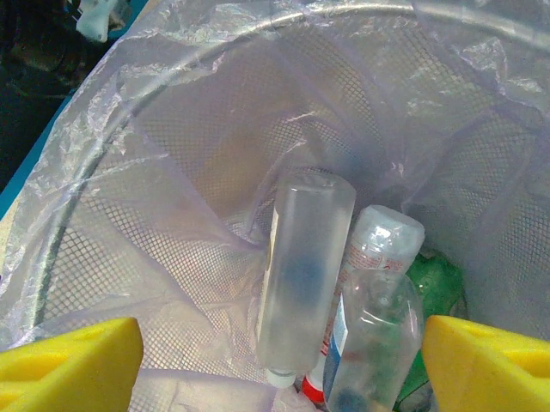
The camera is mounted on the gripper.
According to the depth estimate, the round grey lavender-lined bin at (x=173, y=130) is 0.20 m from the camera.
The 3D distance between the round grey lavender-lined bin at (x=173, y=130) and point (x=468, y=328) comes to 0.18 m.
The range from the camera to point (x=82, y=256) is 0.18 m.
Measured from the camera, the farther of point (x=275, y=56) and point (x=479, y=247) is point (x=479, y=247).
